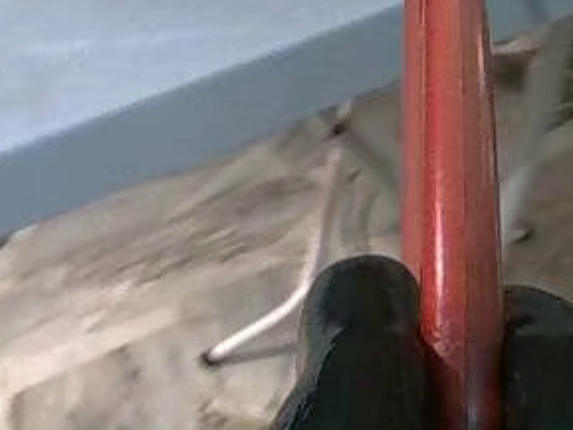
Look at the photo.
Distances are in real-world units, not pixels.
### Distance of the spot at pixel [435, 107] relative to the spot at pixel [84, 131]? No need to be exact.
About 30 cm

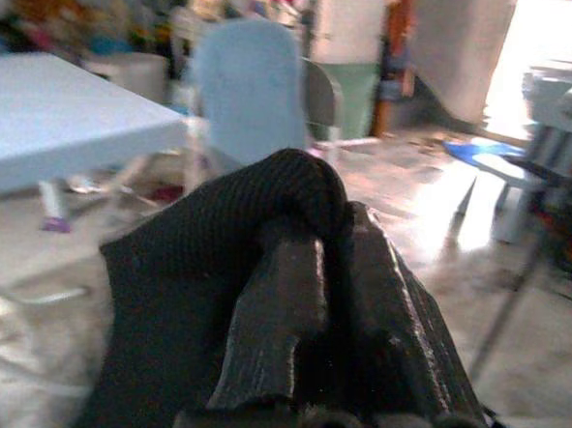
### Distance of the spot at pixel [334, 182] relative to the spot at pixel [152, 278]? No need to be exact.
About 5 cm

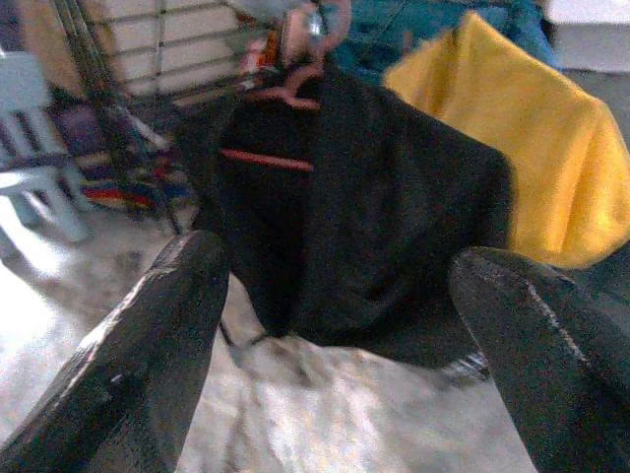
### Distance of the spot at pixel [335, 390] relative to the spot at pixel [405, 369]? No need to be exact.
About 18 cm

